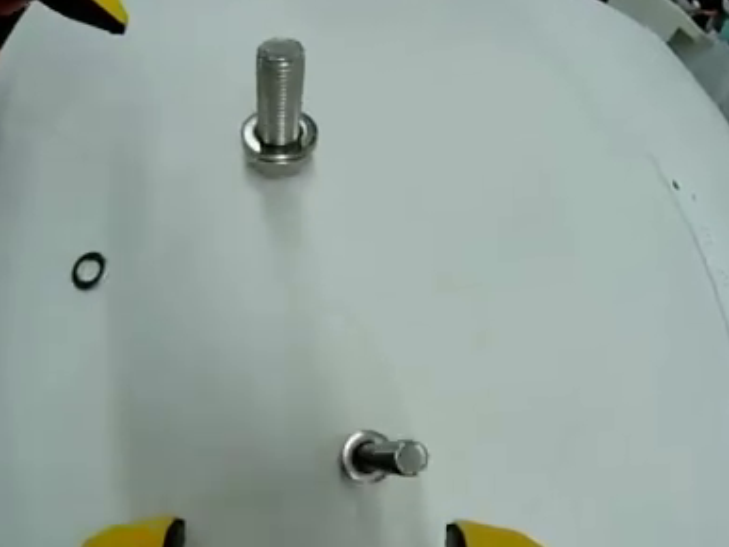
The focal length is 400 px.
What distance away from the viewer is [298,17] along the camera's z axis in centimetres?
26.4

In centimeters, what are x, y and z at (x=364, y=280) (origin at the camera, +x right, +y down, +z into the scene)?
(0.0, 0.3, 17.3)

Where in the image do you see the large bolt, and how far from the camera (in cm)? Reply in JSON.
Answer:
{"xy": [279, 97], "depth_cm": 15.1}

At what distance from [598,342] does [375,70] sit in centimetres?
20.9

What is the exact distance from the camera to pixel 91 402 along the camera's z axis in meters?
0.126

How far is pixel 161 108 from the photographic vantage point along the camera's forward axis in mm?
200

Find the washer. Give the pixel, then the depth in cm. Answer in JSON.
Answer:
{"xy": [87, 268], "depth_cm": 15.0}

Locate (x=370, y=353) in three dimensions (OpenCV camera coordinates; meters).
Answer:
(0.003, 0.032, 0.159)

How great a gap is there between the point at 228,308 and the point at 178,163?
0.283ft

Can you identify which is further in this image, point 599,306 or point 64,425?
point 599,306

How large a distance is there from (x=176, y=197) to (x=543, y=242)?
0.624 ft

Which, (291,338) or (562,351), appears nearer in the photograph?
(291,338)

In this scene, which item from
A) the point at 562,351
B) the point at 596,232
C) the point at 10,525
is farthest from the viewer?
the point at 596,232

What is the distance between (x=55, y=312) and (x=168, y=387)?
2.67 inches

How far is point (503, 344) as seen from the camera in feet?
0.572

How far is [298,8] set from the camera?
0.273 meters

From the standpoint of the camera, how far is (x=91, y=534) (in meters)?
0.103

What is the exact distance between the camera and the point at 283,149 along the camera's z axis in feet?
0.579

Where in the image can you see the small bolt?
[383,453]

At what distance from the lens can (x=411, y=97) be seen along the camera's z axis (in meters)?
0.237
